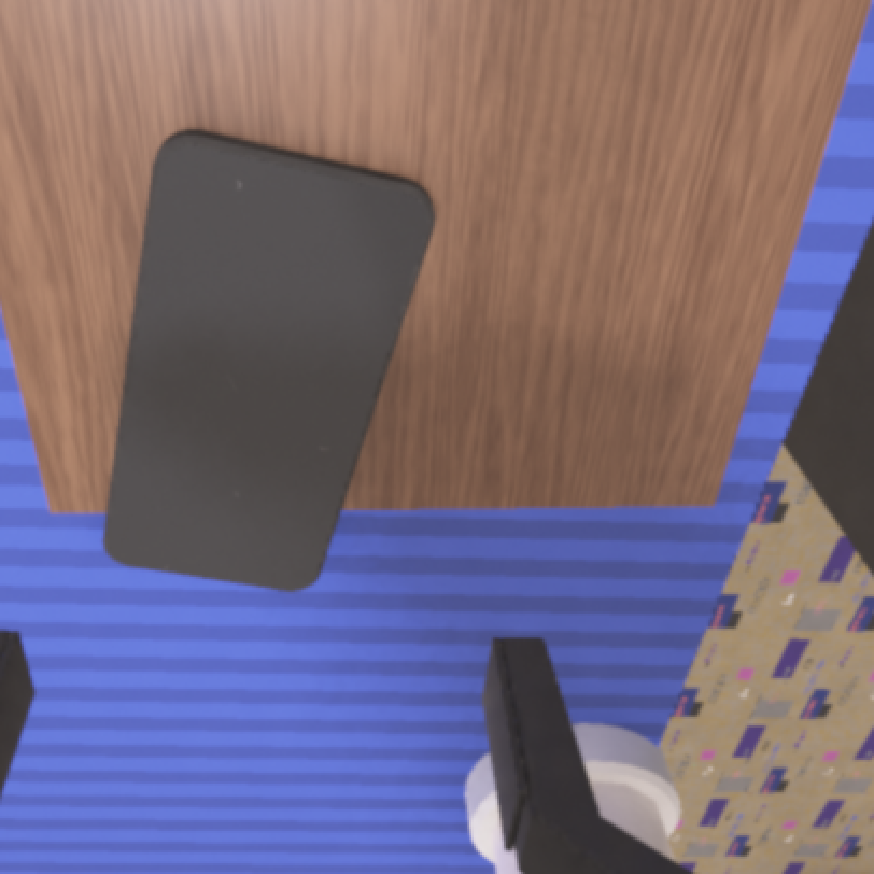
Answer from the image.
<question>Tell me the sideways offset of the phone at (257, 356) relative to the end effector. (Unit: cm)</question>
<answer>Left 1.2 cm.</answer>
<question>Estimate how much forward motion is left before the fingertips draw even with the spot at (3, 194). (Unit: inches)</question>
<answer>5.4 in.</answer>
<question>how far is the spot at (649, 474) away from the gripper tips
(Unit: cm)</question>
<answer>19.8 cm.</answer>
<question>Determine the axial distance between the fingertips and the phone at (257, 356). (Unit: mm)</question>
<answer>130 mm.</answer>
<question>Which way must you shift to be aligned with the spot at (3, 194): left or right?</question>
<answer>Left.</answer>
